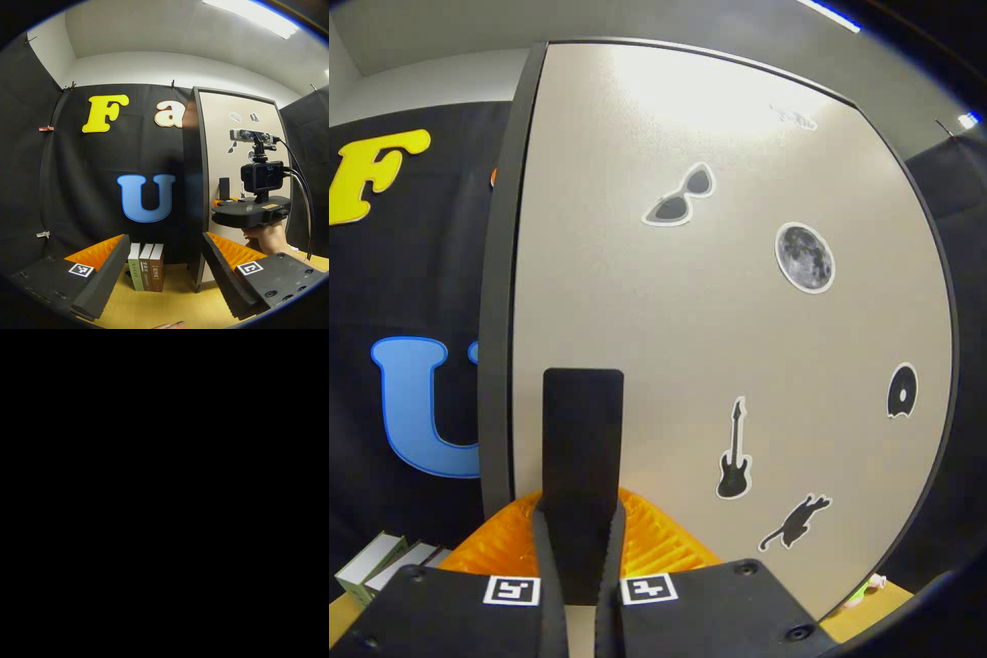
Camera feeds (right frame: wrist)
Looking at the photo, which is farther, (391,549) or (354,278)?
(354,278)

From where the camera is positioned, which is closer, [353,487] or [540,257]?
[540,257]

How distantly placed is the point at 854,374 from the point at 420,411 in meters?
0.608

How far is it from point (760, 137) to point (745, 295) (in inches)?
5.51

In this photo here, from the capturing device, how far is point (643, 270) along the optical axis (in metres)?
0.159

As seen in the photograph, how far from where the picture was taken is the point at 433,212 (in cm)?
50.0

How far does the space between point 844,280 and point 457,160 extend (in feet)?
2.492

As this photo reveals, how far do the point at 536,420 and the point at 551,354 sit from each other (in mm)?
36

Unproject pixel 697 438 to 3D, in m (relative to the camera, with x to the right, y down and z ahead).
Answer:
(0.022, 0.061, 0.155)

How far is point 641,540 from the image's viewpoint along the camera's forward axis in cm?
9.0

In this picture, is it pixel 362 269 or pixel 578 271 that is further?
pixel 362 269

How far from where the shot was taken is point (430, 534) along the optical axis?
0.395 m

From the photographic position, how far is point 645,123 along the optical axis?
17.3 cm

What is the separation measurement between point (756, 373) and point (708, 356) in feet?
0.096

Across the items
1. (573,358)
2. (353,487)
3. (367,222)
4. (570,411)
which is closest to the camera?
(570,411)

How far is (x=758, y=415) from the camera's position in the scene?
16.3 centimetres

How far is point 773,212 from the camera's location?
180 mm

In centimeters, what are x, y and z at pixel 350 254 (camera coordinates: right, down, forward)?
(-59.2, -18.5, 41.6)

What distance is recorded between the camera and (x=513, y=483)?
12.9cm

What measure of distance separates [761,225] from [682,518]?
0.619 feet

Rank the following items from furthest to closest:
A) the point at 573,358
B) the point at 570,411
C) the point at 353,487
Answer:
the point at 353,487 → the point at 573,358 → the point at 570,411

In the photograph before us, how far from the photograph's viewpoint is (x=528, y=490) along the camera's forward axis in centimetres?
13.0

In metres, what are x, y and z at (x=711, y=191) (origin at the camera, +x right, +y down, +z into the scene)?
(0.035, -0.089, 0.173)
